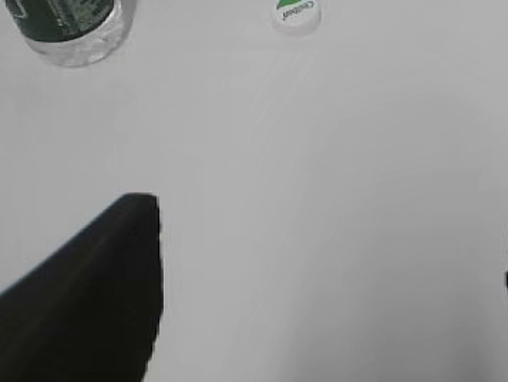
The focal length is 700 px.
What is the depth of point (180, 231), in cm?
35.5
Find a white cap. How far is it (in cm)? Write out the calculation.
Position in the image: (295, 14)
Edges: (272, 14), (320, 14)
Apparent size = 320 − 272 = 48 px
Actual size ≈ 3.0 cm
Depth = focal length × actual size ÷ apparent size = 700 × 3.0 ÷ 48 = 43.8 cm
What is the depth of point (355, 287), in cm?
33.9
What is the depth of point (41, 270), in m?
0.092
